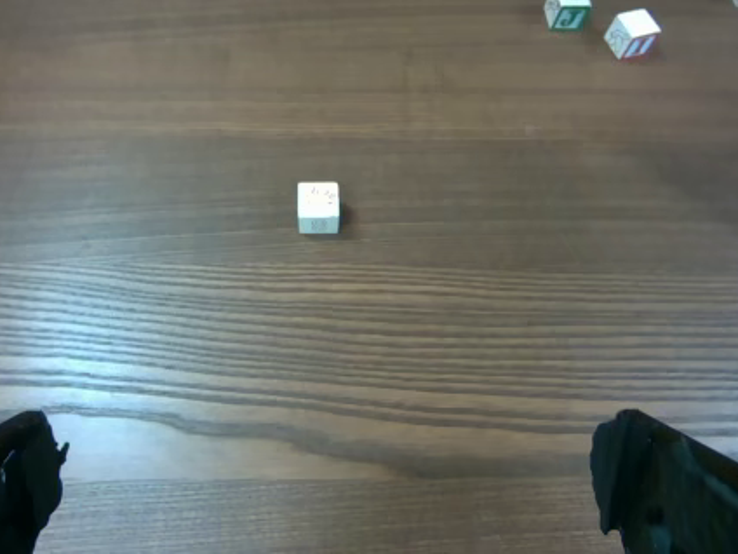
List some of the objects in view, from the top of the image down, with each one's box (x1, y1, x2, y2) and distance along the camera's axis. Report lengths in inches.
1. small white cube: [604, 9, 661, 59]; 19.9 in
2. small white cube: [298, 181, 339, 233]; 16.4 in

